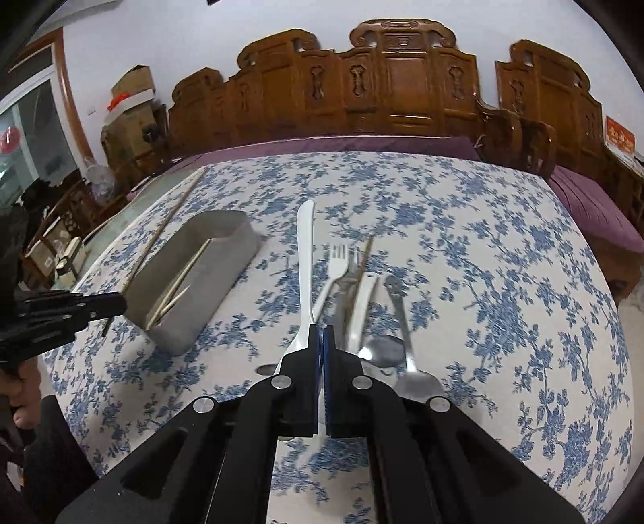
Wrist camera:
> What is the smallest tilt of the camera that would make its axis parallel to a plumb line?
approximately 48 deg
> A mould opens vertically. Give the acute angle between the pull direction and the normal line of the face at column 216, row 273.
approximately 89 deg
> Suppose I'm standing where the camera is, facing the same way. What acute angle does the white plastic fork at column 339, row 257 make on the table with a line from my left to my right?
approximately 78 deg
